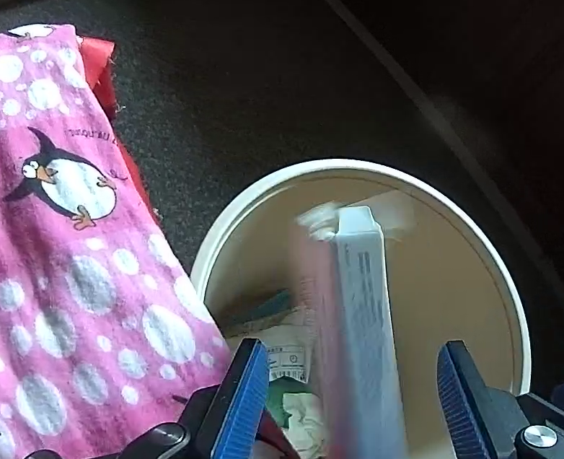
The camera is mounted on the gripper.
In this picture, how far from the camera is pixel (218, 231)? 28.4 cm
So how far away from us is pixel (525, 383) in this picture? 29.6 cm
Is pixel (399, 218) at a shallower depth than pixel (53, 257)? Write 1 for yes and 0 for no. 0
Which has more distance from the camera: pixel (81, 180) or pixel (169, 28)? pixel (169, 28)
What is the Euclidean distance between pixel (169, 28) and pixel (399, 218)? 91.3 cm
